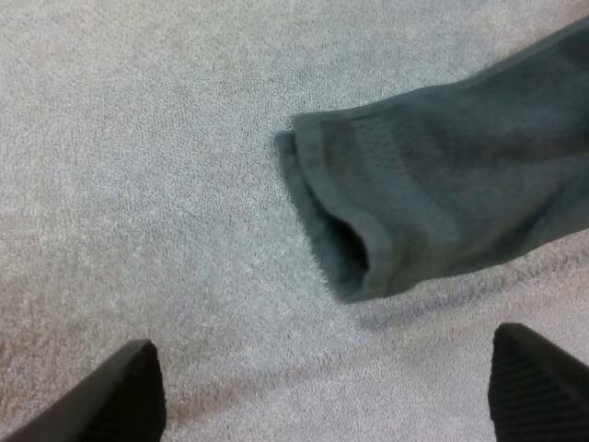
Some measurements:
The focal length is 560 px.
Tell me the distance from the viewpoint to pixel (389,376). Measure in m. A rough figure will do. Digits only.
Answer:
0.35
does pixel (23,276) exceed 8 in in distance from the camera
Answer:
Yes
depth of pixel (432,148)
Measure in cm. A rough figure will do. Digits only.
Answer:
39
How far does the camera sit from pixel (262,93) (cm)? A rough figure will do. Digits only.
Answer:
37
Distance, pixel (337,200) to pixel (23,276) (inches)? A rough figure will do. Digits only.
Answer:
7
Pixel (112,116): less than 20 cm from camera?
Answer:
No
